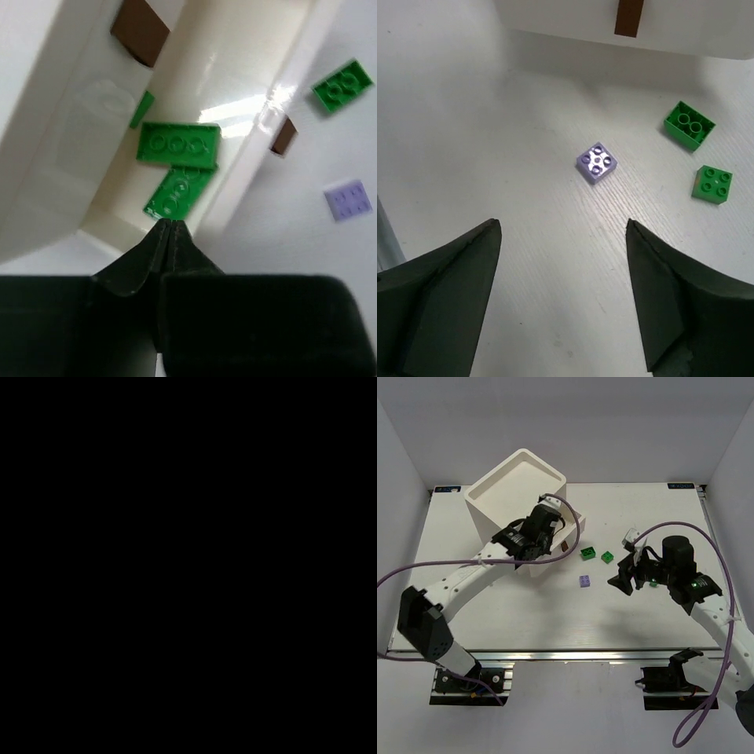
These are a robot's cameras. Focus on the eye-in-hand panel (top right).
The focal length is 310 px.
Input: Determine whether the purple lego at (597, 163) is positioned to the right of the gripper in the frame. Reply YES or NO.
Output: YES
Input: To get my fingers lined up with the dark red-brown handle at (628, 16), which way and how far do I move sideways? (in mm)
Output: right 49
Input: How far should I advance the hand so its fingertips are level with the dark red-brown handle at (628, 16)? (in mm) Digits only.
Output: 192
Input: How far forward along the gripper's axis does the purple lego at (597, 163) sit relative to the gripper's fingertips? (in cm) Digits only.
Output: 15.1
